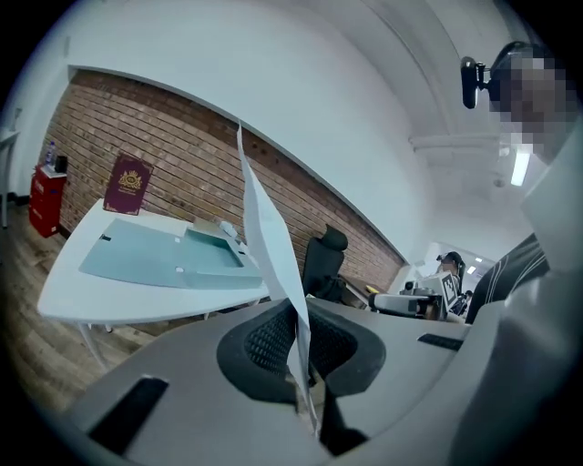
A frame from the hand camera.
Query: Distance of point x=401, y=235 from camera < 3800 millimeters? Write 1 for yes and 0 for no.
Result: 1
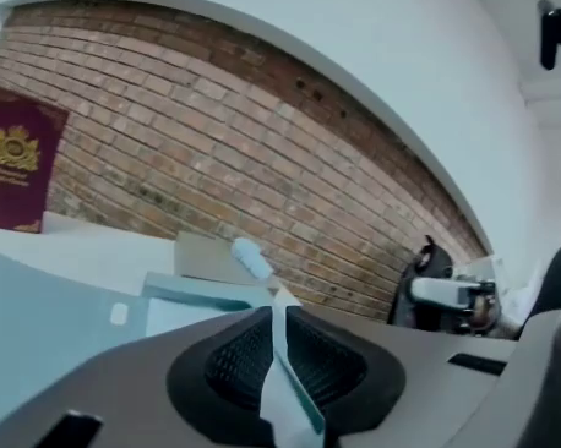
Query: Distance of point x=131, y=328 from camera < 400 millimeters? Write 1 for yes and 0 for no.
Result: 1
